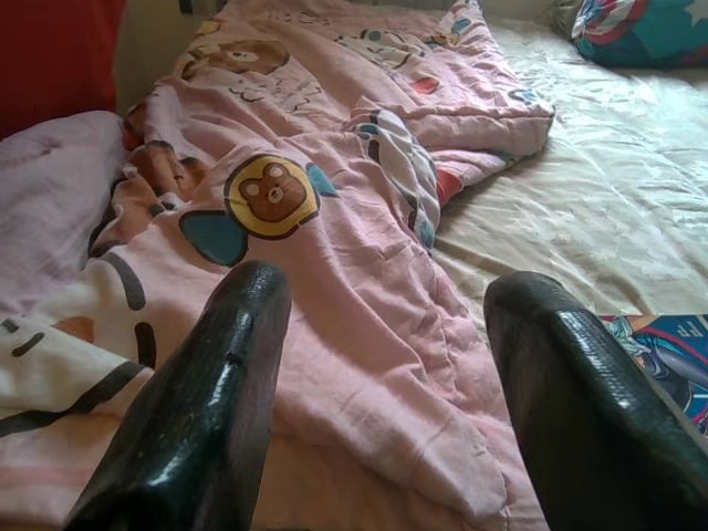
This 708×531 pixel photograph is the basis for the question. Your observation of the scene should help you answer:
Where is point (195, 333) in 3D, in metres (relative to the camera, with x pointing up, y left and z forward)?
(-0.011, 0.026, 0.072)

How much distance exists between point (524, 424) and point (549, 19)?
150.4 cm

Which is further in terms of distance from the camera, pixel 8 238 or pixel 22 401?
pixel 8 238

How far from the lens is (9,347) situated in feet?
0.777

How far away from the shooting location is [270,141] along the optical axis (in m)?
0.536

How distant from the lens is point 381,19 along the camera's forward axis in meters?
1.073

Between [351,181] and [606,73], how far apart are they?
0.917 m

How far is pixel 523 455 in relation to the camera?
85 millimetres

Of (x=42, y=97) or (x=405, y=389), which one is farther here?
(x=42, y=97)

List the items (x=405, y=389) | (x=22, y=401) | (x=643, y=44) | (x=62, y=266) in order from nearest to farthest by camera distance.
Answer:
(x=22, y=401) → (x=405, y=389) → (x=62, y=266) → (x=643, y=44)

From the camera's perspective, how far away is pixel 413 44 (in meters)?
0.955

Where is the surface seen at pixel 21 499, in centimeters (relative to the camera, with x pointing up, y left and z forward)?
(-10.5, 15.1, 20.1)

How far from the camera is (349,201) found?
1.204 feet

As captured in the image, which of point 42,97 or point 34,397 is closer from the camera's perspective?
point 34,397

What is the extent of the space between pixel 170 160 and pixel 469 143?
1.166 ft

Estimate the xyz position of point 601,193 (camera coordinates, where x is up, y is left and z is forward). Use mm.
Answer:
(98, -325, 581)

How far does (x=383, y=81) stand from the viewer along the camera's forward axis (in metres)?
0.685

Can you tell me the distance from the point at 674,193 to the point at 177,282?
65.0 centimetres

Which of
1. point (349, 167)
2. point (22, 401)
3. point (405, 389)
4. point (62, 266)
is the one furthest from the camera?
point (349, 167)

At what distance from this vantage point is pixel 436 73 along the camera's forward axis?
815 mm

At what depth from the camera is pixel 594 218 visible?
52.7 centimetres

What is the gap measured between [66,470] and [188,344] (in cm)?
20.2

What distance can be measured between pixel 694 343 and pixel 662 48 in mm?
960
